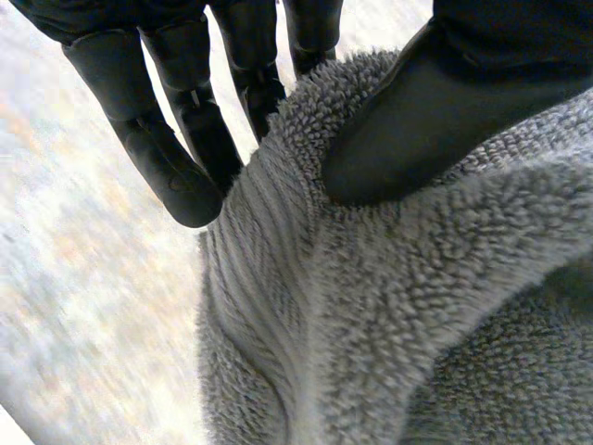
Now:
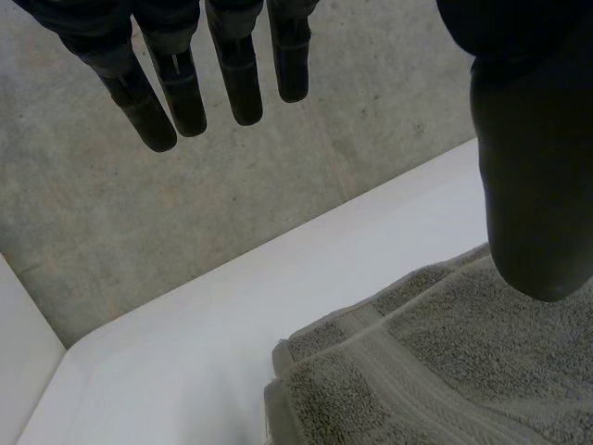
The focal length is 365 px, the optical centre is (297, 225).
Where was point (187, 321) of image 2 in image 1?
out of view
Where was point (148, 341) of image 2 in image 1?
out of view
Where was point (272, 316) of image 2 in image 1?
out of view
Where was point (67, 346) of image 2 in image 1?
out of view
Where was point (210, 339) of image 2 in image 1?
out of view
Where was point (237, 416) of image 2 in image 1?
out of view
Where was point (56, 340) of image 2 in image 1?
out of view
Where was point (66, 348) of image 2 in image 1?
out of view
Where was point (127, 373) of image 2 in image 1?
out of view
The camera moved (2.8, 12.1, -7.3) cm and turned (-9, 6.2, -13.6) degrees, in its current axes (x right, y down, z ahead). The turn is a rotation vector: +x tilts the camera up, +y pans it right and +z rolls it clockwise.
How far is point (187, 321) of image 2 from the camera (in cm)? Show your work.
Same point in image 1: out of view, so can't triangulate
Depth ≈ 49.4 cm
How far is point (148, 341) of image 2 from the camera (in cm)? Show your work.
Same point in image 1: out of view, so can't triangulate
Depth ≈ 47.9 cm
